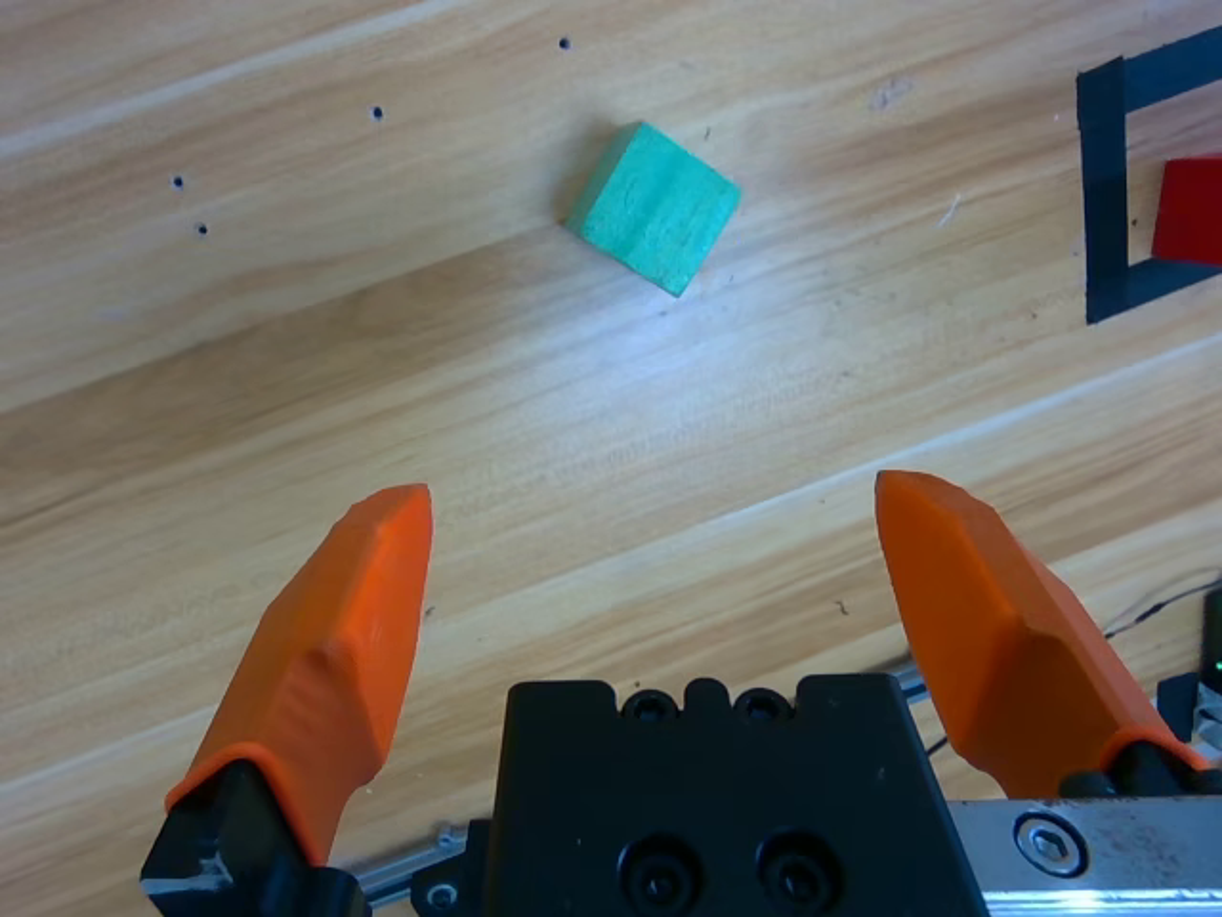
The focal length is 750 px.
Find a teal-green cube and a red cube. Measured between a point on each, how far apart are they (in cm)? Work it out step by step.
Teal-green cube: at (653, 209), depth ≈ 23.8 cm
Red cube: at (1188, 213), depth ≈ 30.3 cm
Offset in the image plane ≈ 22.3 cm
Depth offset = 30.3 - 23.8 = 6.5 cm
Total distance = √(offset in the image plane² + depth offset²) = √(22.3² + 6.5²) = 23.2 cm
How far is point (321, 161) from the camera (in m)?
0.25
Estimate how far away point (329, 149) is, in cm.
25.1
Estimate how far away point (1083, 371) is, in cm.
33.7
